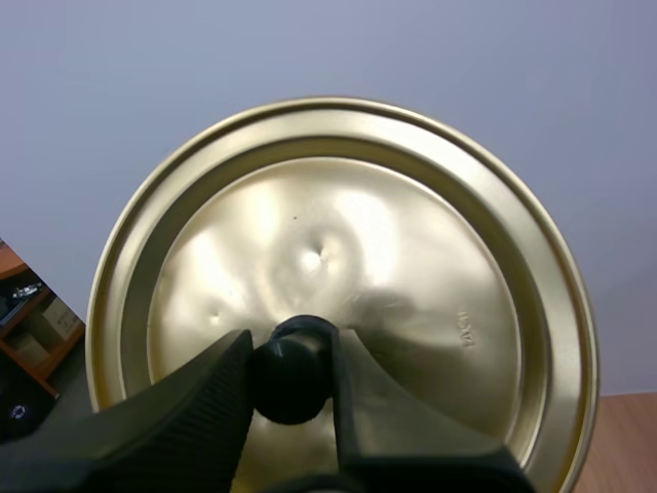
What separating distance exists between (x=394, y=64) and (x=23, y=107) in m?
0.302

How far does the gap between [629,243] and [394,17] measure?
0.294 metres

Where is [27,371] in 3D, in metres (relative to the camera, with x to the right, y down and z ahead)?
(-1.403, 0.572, 1.797)

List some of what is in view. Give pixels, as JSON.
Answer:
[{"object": "lid", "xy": [412, 258]}]

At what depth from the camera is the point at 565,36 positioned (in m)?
0.274

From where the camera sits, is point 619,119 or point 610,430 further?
point 610,430

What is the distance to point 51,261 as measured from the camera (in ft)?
1.392

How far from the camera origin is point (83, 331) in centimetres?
217.4

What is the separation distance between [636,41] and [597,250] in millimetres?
180

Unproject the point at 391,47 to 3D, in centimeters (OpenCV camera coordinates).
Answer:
(3.9, -14.0, 28.1)

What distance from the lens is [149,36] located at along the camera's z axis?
28.5cm

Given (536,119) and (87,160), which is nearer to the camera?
(536,119)

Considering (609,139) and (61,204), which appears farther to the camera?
(61,204)

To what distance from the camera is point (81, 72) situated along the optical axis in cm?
30.4

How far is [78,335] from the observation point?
7.072 feet

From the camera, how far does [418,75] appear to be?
0.290 meters

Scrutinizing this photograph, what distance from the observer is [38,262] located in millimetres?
427

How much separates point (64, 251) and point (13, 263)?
1.631m
